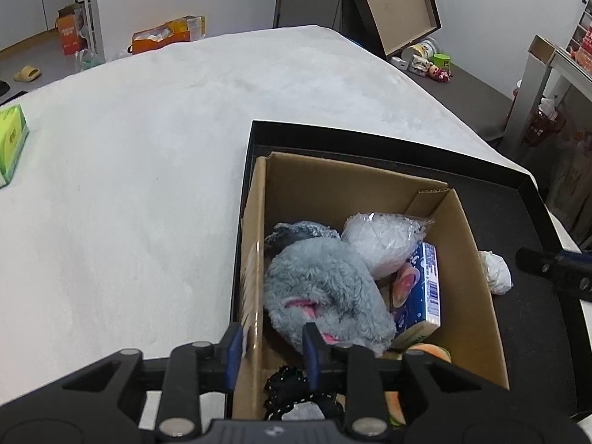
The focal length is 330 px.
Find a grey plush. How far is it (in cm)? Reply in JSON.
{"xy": [322, 293], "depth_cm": 19.3}
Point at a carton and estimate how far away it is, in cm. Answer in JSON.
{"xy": [422, 298], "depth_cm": 21.0}
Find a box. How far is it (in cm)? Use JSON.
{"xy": [468, 240], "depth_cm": 20.3}
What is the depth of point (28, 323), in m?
0.227
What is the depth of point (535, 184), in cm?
38.0
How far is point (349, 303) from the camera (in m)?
0.193
